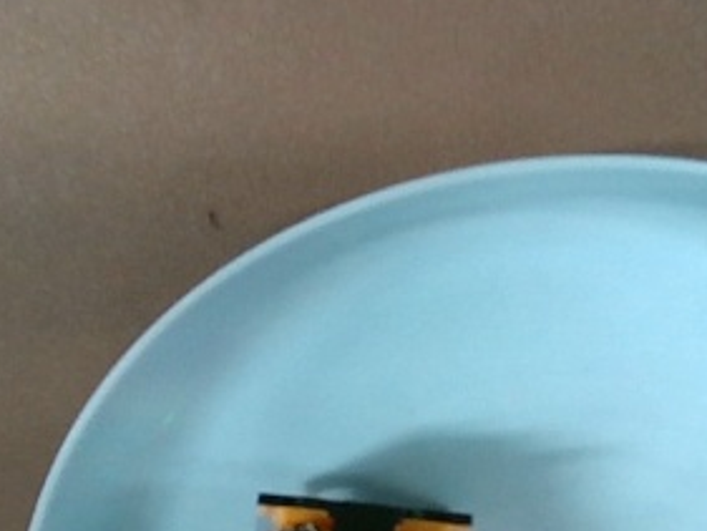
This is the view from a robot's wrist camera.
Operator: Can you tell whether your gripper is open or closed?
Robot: No, it can't be told
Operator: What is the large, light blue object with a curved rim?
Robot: It looks like a plate.
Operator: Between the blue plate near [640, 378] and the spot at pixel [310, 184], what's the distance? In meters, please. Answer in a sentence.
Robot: The distance of the blue plate near [640, 378] from the spot at pixel [310, 184] is about 0.058 m.
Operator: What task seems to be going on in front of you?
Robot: Unclear, perhaps reaching over a plate
